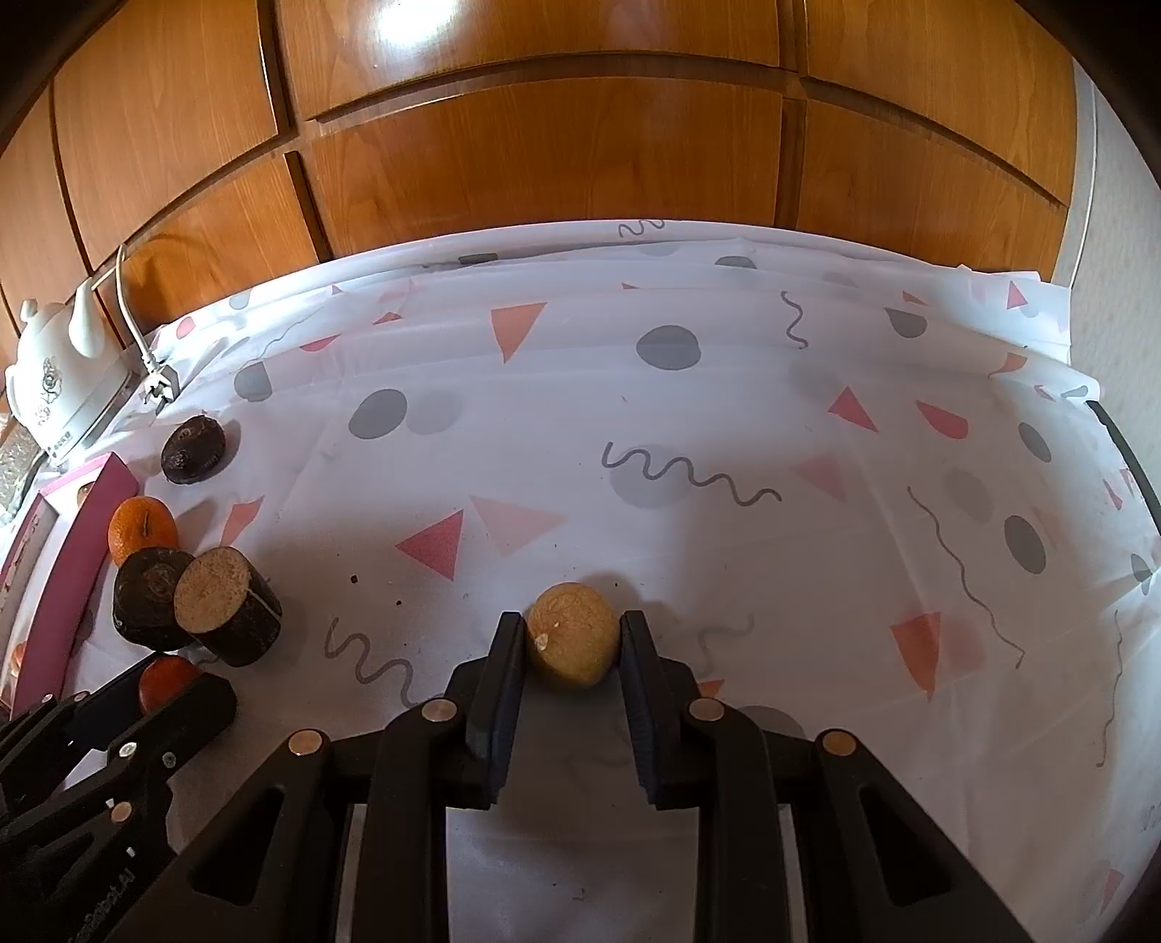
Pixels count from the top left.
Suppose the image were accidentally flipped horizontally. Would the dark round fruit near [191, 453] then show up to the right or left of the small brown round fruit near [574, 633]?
right

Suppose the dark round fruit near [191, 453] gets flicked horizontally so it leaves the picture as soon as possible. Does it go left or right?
left

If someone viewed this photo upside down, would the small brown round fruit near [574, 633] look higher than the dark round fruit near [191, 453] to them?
yes

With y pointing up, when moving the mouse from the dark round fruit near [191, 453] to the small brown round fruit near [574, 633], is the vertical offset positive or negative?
negative

